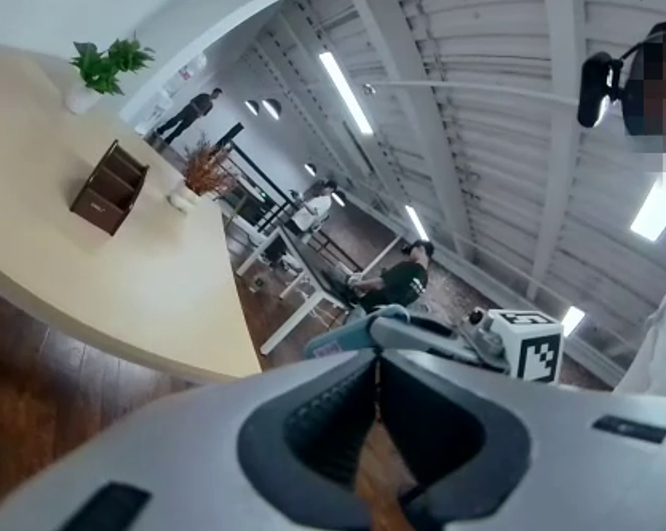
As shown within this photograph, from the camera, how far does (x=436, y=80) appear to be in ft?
6.073

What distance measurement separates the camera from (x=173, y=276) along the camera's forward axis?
20.09 inches

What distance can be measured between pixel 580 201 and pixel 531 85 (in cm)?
123.3

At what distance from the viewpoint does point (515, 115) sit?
1461 mm

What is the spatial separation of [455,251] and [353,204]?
2161 mm

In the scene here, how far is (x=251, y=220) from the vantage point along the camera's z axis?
3366mm

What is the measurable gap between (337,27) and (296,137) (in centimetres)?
236.4

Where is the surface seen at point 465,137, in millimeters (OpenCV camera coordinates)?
(1484, -1461, 2229)

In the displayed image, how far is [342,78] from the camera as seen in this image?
7.104ft

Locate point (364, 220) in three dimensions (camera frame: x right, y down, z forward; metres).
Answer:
(0.592, -0.844, 4.467)

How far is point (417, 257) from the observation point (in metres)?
1.862

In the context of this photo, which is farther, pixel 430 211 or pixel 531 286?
pixel 430 211

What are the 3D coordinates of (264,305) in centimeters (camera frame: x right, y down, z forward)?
(-72.4, 42.3, 257.4)

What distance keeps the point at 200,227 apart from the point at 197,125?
16.443ft

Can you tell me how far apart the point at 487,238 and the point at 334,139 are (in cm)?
339.3

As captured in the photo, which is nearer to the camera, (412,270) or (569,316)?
(412,270)

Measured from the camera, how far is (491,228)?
3.289 meters

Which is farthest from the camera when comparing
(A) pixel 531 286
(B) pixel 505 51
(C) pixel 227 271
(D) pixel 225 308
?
(A) pixel 531 286

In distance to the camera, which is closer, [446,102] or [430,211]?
[446,102]

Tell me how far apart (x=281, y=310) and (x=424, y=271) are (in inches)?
67.45

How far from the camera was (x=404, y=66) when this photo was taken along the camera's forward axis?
1740 millimetres

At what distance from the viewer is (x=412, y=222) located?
13.307 feet

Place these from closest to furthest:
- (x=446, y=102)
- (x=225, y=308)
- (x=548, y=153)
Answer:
1. (x=225, y=308)
2. (x=548, y=153)
3. (x=446, y=102)
